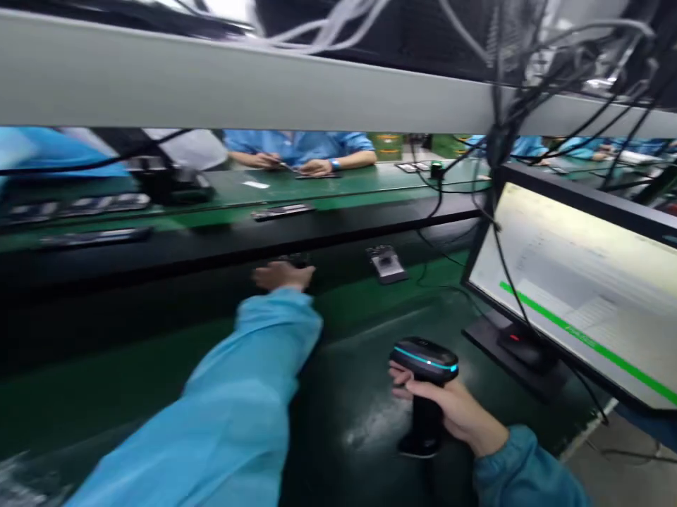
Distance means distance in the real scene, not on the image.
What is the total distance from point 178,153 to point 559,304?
5.475ft

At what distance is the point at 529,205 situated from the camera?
171 millimetres

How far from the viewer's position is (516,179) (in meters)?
0.169

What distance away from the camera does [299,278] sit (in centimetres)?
54.0

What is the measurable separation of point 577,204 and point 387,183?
3.652ft

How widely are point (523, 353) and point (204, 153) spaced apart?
172.6 cm

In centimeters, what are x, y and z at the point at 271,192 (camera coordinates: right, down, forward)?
(-20.7, -29.2, 100.4)

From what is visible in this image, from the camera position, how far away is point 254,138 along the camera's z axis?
1230 mm

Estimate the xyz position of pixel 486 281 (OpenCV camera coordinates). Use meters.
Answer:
(0.232, 0.066, 0.322)

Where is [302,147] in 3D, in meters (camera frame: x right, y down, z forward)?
(-0.140, -0.632, 1.185)

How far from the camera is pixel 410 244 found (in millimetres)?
611

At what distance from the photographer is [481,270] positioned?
12.64 inches

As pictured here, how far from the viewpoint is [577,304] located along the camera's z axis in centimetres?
17.2

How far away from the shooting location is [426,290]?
19.00 inches

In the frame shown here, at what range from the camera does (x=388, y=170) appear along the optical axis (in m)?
1.190

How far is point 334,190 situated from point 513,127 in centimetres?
83.0
